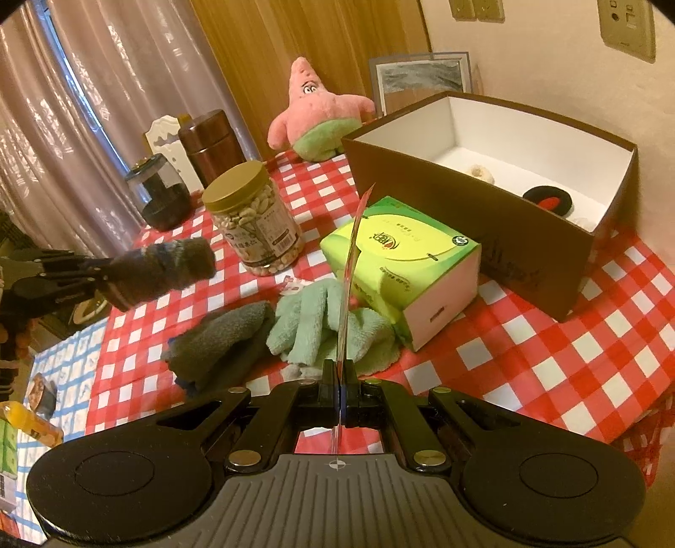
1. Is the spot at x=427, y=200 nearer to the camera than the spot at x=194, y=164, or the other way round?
spot at x=427, y=200
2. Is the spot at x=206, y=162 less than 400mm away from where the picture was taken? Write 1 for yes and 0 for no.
0
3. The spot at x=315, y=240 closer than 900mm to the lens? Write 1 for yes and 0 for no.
1
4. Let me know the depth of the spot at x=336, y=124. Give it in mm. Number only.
564
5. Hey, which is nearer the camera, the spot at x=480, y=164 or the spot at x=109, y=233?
spot at x=480, y=164
